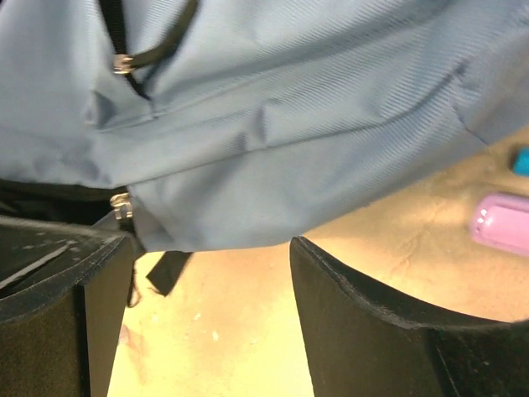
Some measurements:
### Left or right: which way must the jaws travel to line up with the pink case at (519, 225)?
Right

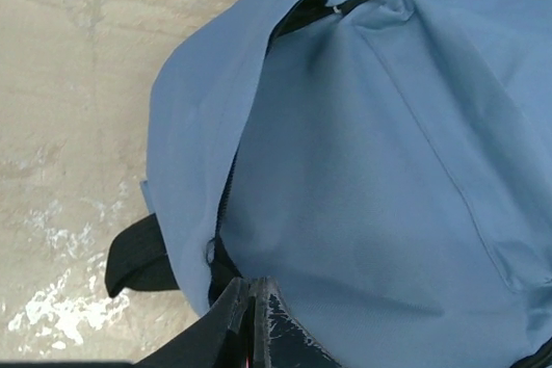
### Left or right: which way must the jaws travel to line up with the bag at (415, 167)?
Right

